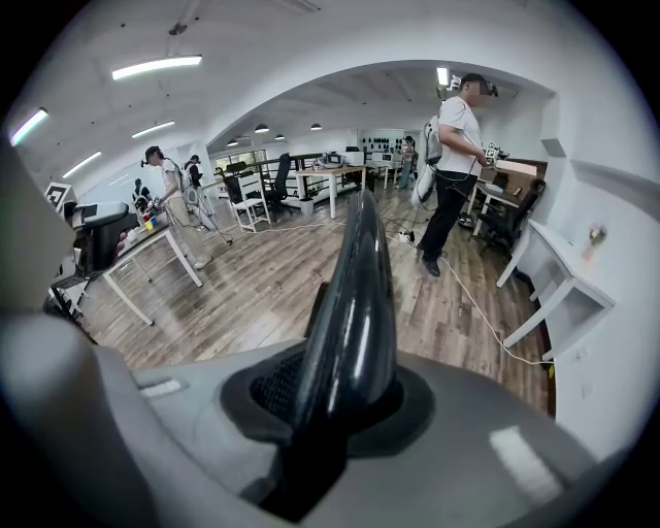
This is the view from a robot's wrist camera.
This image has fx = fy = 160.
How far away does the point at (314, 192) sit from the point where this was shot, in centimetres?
approximately 344.8 cm
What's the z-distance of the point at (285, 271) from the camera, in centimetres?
approximately 161.2 cm
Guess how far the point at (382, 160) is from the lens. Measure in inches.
approximately 166.5 in
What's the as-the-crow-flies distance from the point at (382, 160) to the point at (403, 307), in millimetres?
approximately 4870 mm
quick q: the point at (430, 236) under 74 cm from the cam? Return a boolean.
false
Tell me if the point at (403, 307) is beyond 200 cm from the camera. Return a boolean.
false
